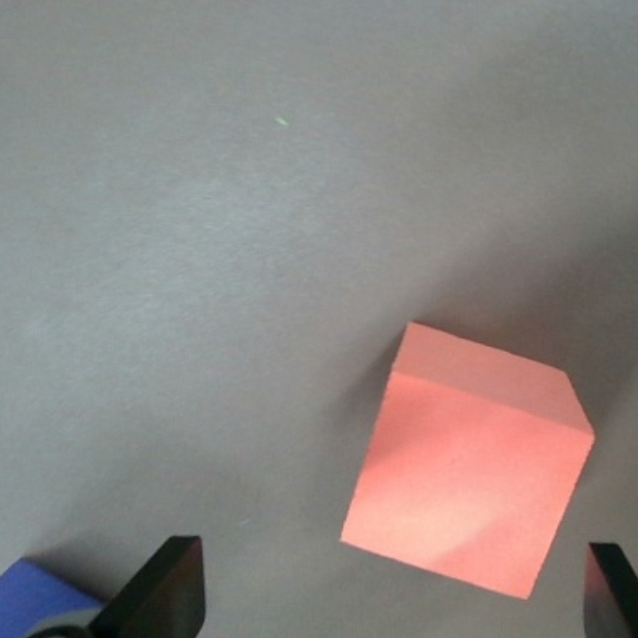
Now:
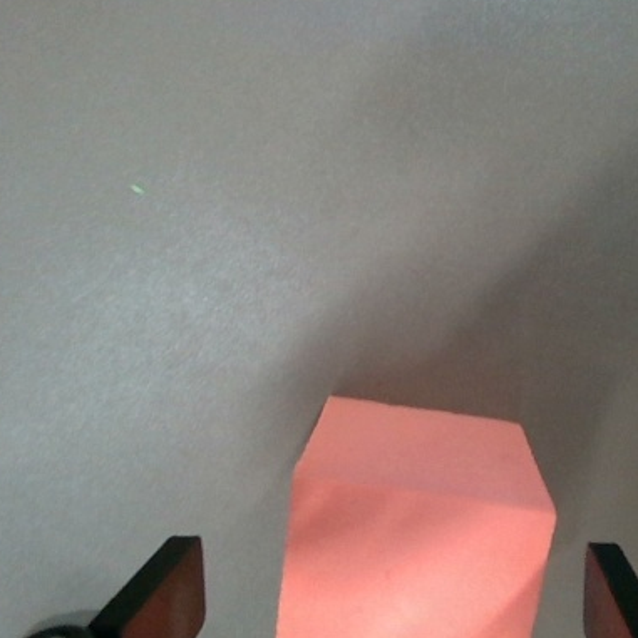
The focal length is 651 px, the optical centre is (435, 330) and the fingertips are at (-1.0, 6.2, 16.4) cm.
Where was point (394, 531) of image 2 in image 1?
[457, 428]
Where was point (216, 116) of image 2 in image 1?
[358, 70]
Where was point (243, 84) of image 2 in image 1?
[386, 46]
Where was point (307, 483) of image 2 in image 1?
[392, 377]
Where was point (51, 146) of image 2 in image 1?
[215, 74]
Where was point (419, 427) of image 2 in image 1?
[483, 358]
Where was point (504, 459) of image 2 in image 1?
[552, 392]
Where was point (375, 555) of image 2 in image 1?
[440, 445]
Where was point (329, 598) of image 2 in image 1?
[396, 474]
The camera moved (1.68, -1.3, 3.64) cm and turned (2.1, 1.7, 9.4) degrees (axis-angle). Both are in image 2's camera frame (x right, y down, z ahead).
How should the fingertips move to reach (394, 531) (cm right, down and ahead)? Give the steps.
Match in image 1: (457, 428)
Lens distortion: small
Corrected for the turn = (457, 428) rotated by (-2.1, -1.7, -9.4) degrees = (456, 449)
Disparity in y = 449 - 531 = -82 px
Pixels from centre = 449 - 330 = 119 px
Depth = (focal length * move down - pixels from centre * move ahead) / disparity = (651 * (-1.3) - 119 * 3.64) / (-82) = (-846.3 - 433.16) / (-82) = -1279.46 / (-82) = 15.6 cm
Right of the camera = (x - centre x) * depth / focal length = (394 - 435) * 15.6 / 651 = -1.0 cm
Down from the camera = (y - centre y) * depth / focal length = (531 - 330) * 15.6 / 651 = 4.8 cm
Offset = (right, down, depth) - fingertips = (-1.0, 4.8, 15.6) - (-1.0, 6.2, 16.4) = (0.0, -1.4, -0.8) cm
Is that point where the fingertips would close? maybe
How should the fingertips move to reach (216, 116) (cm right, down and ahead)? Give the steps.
Match in image 1: (358, 70)
Lens distortion: small
Corrected for the turn = (358, 70) rotated by (-2.1, -1.7, -9.4) degrees = (300, 113)
Disparity in x = 300 - 216 = 84 px
Pixels from centre = 300 - 435 = -135 px
Depth = (focal length * move right - pixels from centre * move ahead) / disparity = (651 * 1.68 - (-135) * 3.64) / 84 = (1093.68 - (-491.4)) / 84 = 1585.08 / 84 = 18.9 cm
Right of the camera = (x - centre x) * depth / focal length = (216 - 435) * 18.9 / 651 = -6.4 cm
Down from the camera = (y - centre y) * depth / focal length = (116 - 330) * 18.9 / 651 = -6.2 cm
Offset = (right, down, depth) - fingertips = (-6.4, -6.2, 18.9) - (-1.0, 6.2, 16.4) = (-5.4, -12.4, 2.5) cm
Is that point where the fingertips would close? no
